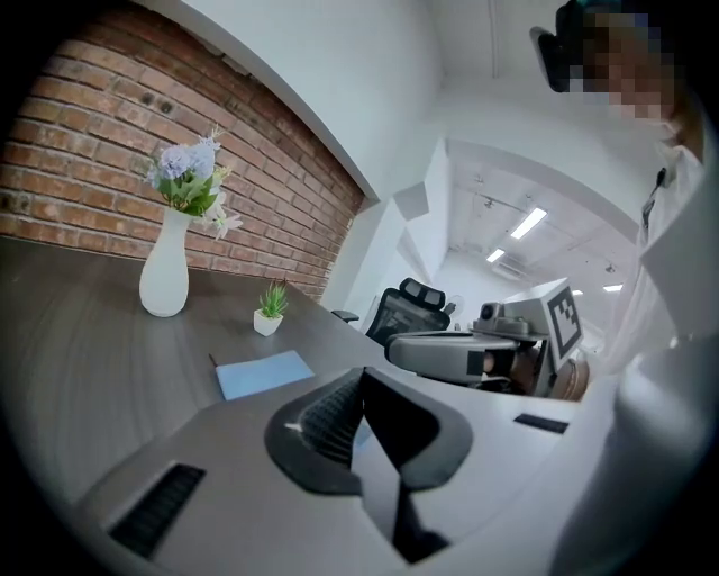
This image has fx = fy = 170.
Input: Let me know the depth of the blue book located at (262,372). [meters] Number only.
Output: 0.25
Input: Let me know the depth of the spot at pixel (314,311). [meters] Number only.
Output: 0.65
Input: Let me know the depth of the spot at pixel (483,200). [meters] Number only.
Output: 2.71
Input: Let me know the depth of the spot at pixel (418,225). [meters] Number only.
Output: 1.82
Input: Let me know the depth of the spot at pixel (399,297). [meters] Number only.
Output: 1.29
